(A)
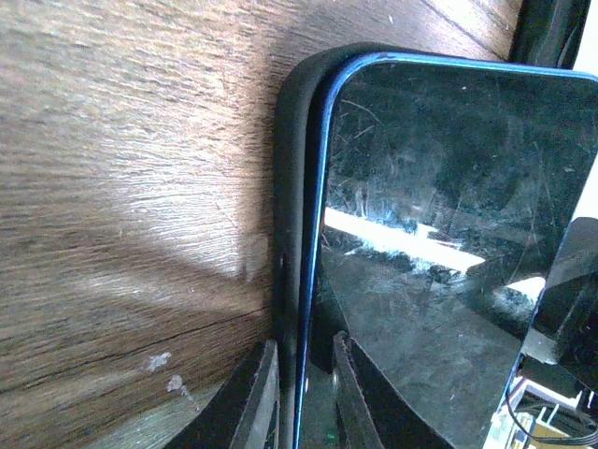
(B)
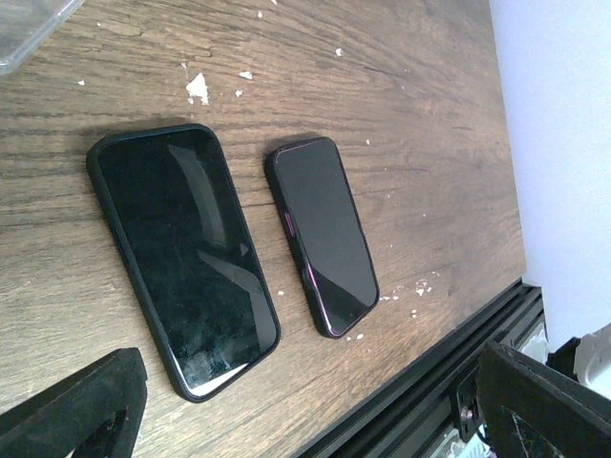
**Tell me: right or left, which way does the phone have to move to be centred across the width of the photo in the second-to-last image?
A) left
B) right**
A

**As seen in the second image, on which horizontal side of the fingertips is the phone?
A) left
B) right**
A

